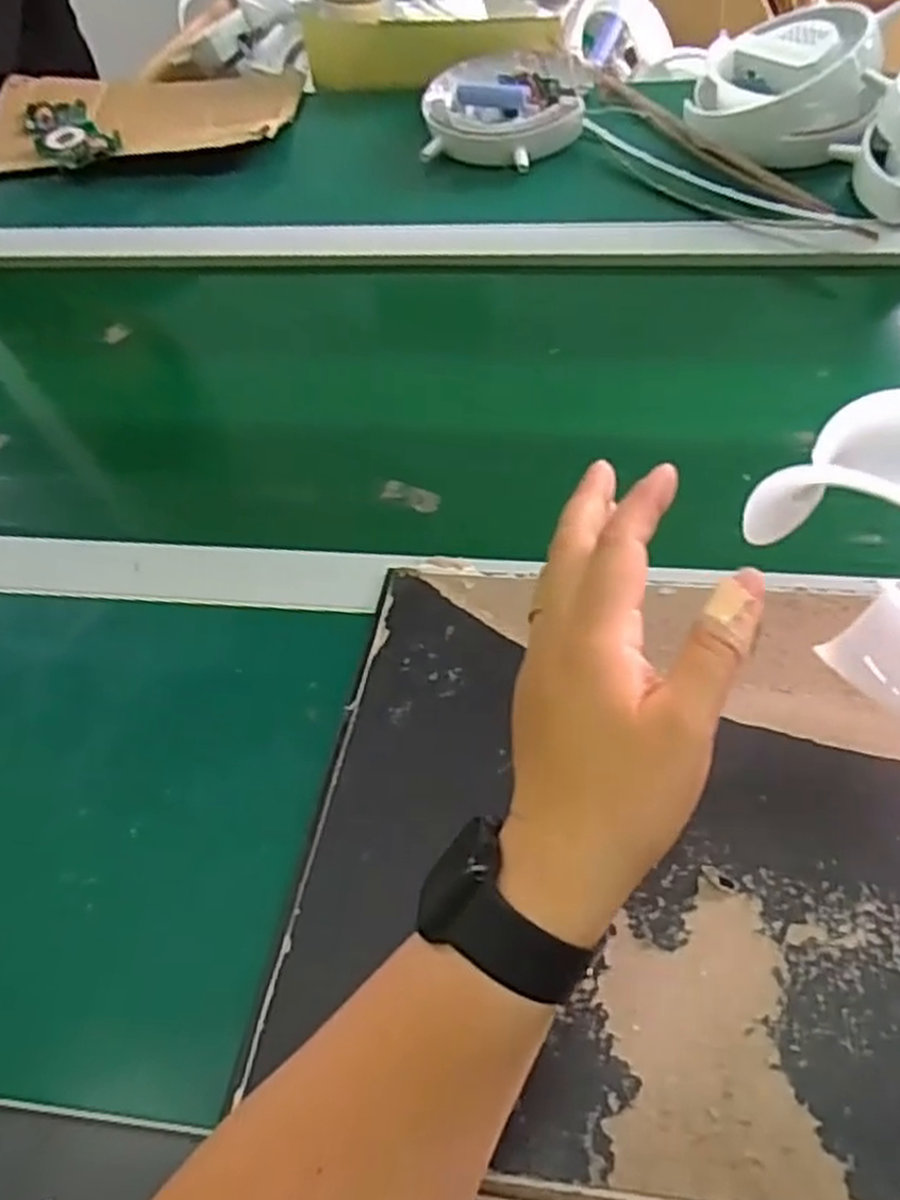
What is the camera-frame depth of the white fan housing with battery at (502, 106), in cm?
75.1
